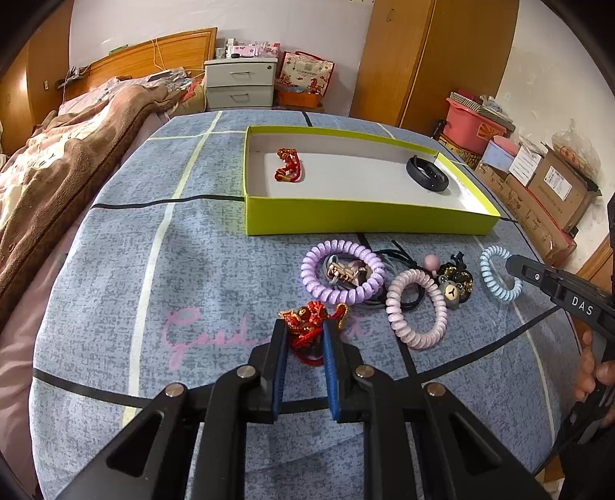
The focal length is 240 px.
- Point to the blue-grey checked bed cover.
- 215,269
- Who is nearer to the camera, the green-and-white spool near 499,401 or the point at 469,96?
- I don't see any green-and-white spool in this image.
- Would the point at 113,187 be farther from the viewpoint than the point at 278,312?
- Yes.
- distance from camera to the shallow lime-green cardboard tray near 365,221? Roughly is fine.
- About 7 inches.
